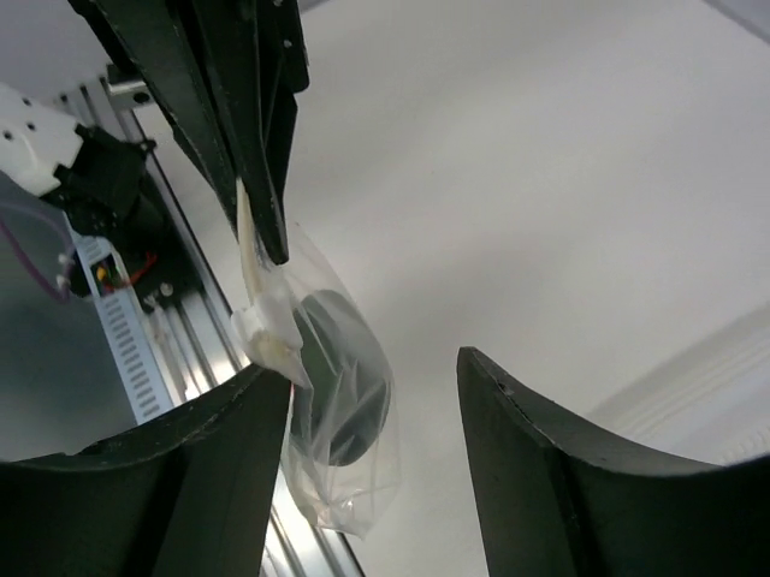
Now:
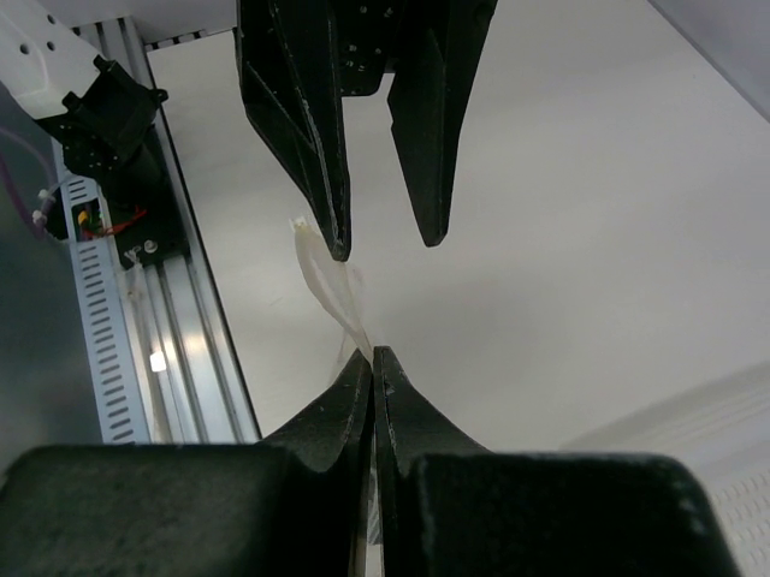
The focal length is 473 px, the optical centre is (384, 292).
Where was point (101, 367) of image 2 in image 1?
[142, 409]
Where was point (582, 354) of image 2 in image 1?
[598, 313]
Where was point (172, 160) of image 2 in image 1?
[172, 203]
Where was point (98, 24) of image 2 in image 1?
[82, 88]
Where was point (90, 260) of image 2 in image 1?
[116, 312]
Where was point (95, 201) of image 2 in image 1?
[110, 256]
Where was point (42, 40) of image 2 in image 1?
[22, 123]
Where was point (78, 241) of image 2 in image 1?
[101, 296]
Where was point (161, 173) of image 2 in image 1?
[163, 218]
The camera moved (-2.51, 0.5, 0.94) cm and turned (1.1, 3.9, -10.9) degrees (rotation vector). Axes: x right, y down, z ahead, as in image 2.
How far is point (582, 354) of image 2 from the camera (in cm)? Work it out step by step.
Match in image 1: (598, 313)
Lens distortion: small
Without the rotation = (598, 313) rotated by (-1.1, -3.9, 10.9) degrees = (552, 357)
Shift in x = 552 − 582 = -30 px
Pixels from centre = 552 − 384 = 168 px
Depth = (focal length × move right − pixels from centre × move ahead) / shift = (473 × (-2.51) − 168 × 0.94) / (-30) = (-1187.23 − 157.92) / (-30) = -1345.15 / (-30) = 44.8 cm
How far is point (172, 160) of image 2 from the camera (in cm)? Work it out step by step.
Match in image 1: (172, 203)
Lens distortion: small
Without the rotation = (172, 203) rotated by (-1.1, -3.9, 10.9) degrees = (154, 167)
Shift in x = 154 − 172 = -18 px
Pixels from centre = 154 − 384 = -230 px
Depth = (focal length × move right − pixels from centre × move ahead) / shift = (473 × (-2.51) − (-230) × 0.94) / (-18) = (-1187.23 − (-216.2)) / (-18) = -971.03 / (-18) = 53.9 cm
